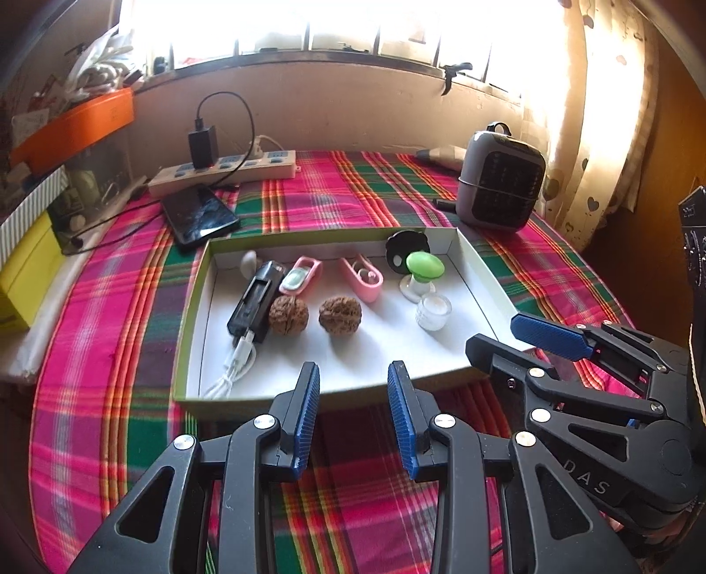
- Looking at this photo directly, which side of the picture is the phone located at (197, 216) on, right or left?
- Left
- If a robot that mixes up left and right were told to grab the one on the right in this view, which of the phone or the walnut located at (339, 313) would it grab?
- The phone
- If this photo were converted to a disparity image with closer points shown lighter, which would be darker, the phone or the walnut?
- The phone
- Is the sign of range_to(the walnut) minus range_to(the phone) negative or positive?
- Negative
